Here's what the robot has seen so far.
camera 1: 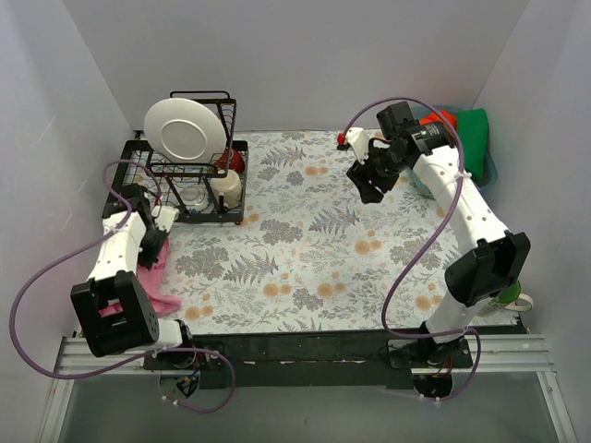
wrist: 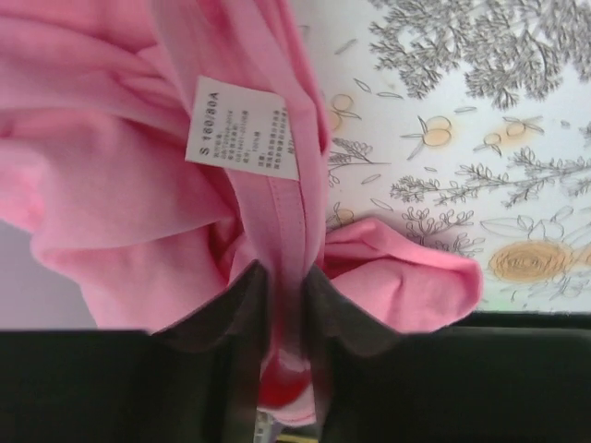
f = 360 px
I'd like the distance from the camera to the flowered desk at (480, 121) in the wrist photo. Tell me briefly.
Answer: Depth: 5.8 inches.
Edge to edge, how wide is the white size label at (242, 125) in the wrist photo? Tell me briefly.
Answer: Maybe 1.4 inches.
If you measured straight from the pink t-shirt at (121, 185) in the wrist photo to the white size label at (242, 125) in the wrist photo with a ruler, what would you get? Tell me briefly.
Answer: Just about 2.2 inches.
